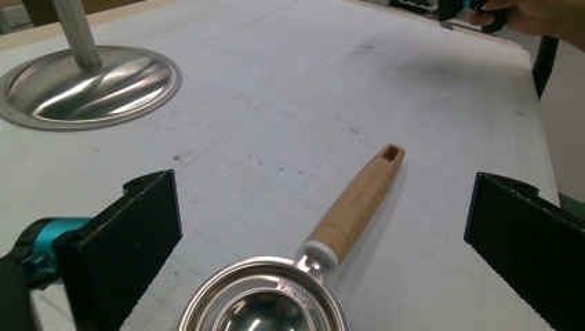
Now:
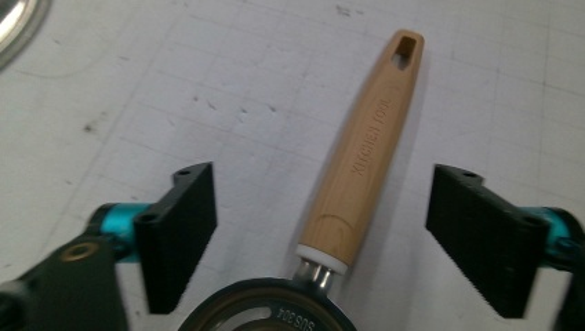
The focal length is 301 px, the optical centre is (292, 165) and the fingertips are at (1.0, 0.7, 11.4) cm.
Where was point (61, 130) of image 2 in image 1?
[159, 155]
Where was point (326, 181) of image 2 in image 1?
[331, 208]
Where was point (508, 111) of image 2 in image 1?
[462, 204]
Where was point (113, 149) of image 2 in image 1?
[189, 172]
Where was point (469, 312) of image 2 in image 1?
[430, 328]
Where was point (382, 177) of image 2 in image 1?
[369, 216]
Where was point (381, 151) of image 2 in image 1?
[369, 199]
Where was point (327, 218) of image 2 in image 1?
[329, 226]
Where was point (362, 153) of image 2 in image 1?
[356, 196]
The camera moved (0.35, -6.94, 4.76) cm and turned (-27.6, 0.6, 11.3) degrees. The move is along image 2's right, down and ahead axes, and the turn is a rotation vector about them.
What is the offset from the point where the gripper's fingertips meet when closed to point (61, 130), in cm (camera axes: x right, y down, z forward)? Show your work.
Match in image 1: (159, 155)
Lens distortion: small
Without the rotation = (159, 155) rotated by (27.6, -0.6, -11.3) degrees = (124, 28)
Parallax in y = 28 − 130 = -102 px
Pixels from centre = 28 − 165 = -137 px
Depth = (focal length × move down − pixels from centre × move ahead) / parallax = (301 × (-6.94) − (-137) × 4.76) / (-102) = (-2088.94 − (-652.12)) / (-102) = -1436.82 / (-102) = 14.1 cm
Right of the camera ≈ -11.0 cm
Down from the camera ≈ -1.7 cm
Offset = (right, down, depth) − fingertips = (-11.0, -1.7, 14.1) − (1.0, 0.7, 11.4) = (-12.0, -2.4, 2.7) cm
Between the fingers? no
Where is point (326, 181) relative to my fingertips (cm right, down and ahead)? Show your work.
Match in image 1: (331, 208)
Lens distortion: small
Without the rotation = (331, 208) rotated by (27.6, -0.6, -11.3) degrees = (323, 51)
Parallax in y = 51 − 181 = -130 px
Pixels from centre = 51 − 165 = -114 px
Depth = (focal length × move down − pixels from centre × move ahead) / parallax = (301 × (-6.94) − (-114) × 4.76) / (-130) = (-2088.94 − (-542.64)) / (-130) = -1546.3 / (-130) = 11.9 cm
Right of the camera = (x − centre x) × depth / focal length = (326 − 292) × 11.9 / 301 = 1.3 cm
Down from the camera = (y − centre y) × depth / focal length = (181 − 165) × 11.9 / 301 = 0.6 cm
Offset = (right, down, depth) − fingertips = (1.3, 0.6, 11.9) − (1.0, 0.7, 11.4) = (0.3, -0.1, 0.5) cm
Between the fingers? maybe
